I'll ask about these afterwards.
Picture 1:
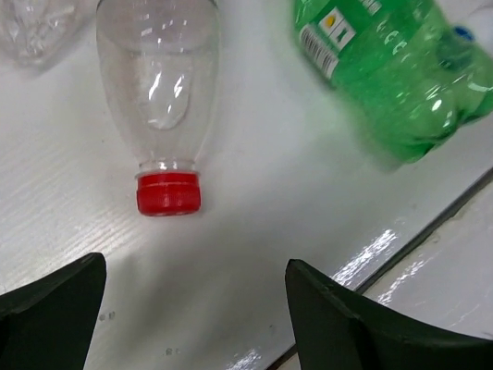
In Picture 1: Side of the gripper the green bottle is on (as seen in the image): right
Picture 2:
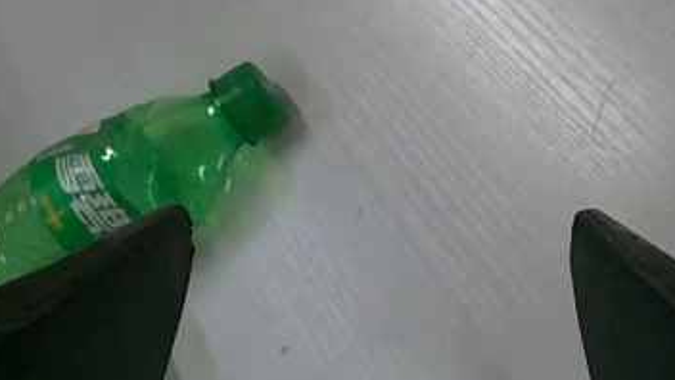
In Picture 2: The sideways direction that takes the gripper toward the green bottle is left.
